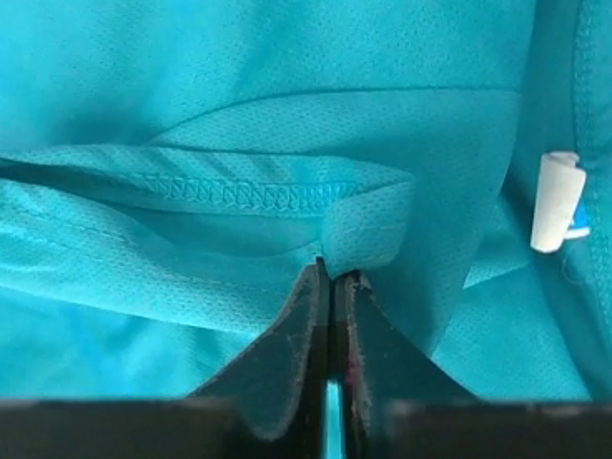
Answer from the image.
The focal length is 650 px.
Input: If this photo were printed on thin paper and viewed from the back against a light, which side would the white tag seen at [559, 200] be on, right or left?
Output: left
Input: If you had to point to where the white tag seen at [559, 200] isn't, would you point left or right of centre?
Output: left
